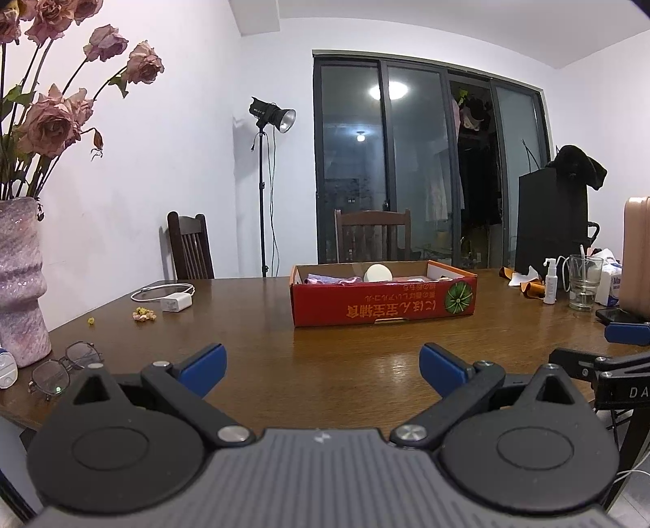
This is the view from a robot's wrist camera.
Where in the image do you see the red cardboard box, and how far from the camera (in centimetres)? (384, 309), 48 cm
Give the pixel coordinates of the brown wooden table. (284, 358)
